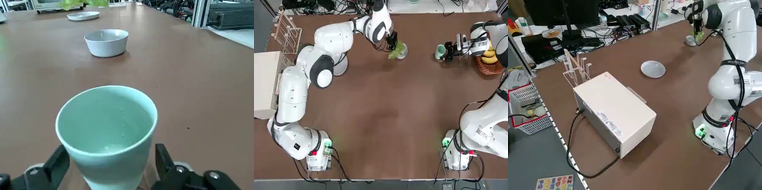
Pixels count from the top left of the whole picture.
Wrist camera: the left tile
> How far must I push the gripper forward so the fingertips line up with the green cup at 107,131?
Something like 18 millimetres.
> To center the green cup at 107,131 on the gripper's axis, what sideways and vertical motion is required?
7 millimetres left and 8 millimetres up.
